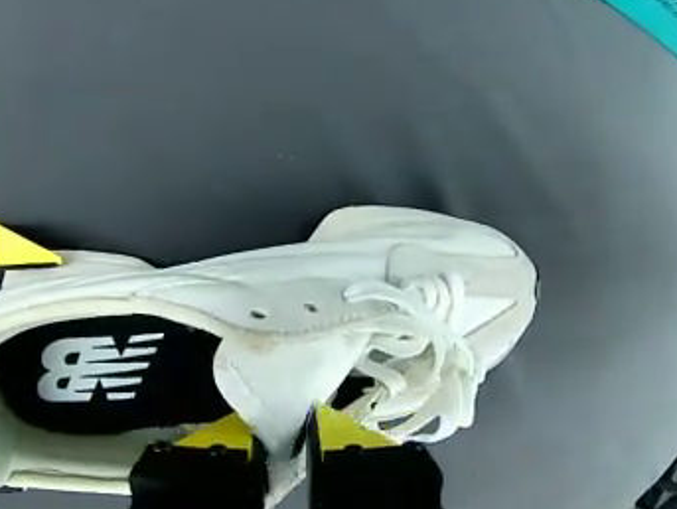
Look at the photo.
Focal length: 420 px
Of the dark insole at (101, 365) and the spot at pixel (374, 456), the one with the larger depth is the dark insole at (101, 365).
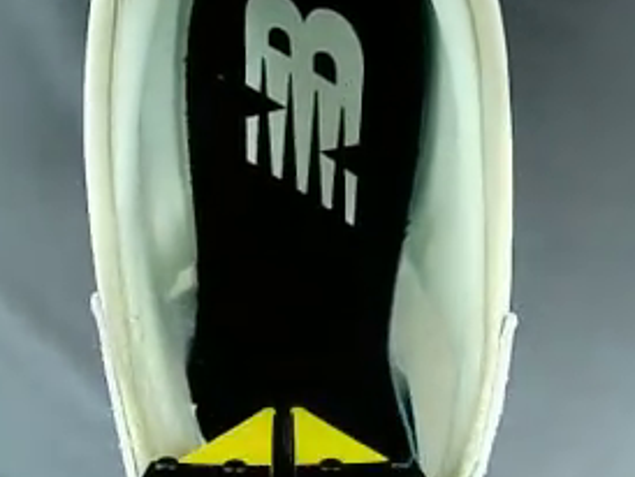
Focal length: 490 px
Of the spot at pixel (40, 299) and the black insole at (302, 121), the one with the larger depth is the spot at pixel (40, 299).
